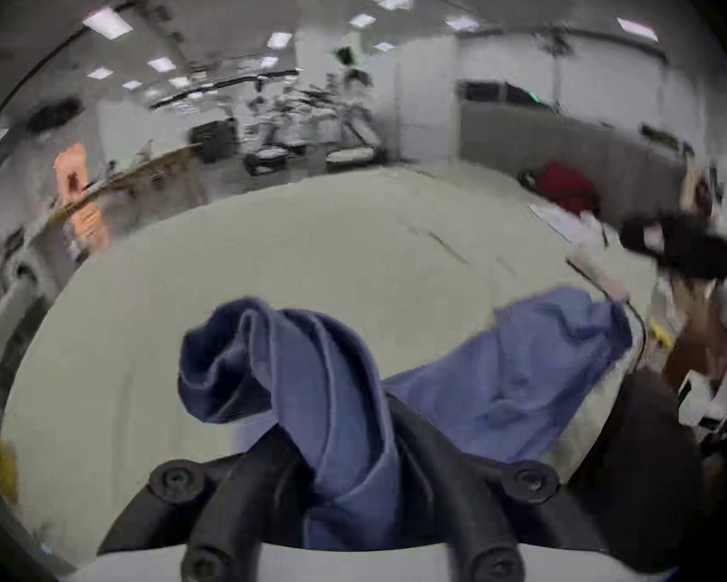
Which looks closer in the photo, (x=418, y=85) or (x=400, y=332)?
(x=400, y=332)

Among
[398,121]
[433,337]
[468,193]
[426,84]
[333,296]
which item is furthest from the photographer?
[398,121]

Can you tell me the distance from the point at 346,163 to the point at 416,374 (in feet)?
8.11

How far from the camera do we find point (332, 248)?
46.4cm

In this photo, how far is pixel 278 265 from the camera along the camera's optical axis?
0.43 m

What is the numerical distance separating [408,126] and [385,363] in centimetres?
322.1

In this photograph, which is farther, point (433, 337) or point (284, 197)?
point (284, 197)

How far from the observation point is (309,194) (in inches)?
30.33

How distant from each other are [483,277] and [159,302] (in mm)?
604

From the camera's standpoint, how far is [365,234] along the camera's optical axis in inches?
19.80

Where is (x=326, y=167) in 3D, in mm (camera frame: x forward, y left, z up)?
(2197, 367, 1246)

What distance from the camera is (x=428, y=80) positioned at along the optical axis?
6.440ft

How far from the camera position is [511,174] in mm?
837

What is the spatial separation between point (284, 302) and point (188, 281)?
0.819ft

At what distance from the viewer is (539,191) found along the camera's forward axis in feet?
2.16

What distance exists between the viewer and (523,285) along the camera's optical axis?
345 mm

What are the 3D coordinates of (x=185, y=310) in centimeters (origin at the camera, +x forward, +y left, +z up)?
(34.4, 30.8, -3.7)

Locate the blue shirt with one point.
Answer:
(518,374)
